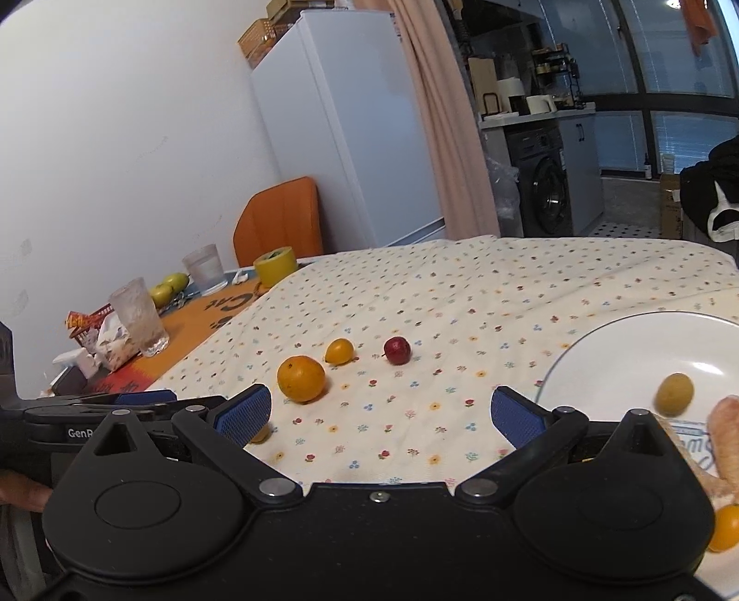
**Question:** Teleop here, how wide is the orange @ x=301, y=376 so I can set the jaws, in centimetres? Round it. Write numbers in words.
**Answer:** Four centimetres.

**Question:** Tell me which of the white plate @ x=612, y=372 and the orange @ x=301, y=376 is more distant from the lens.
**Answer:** The orange.

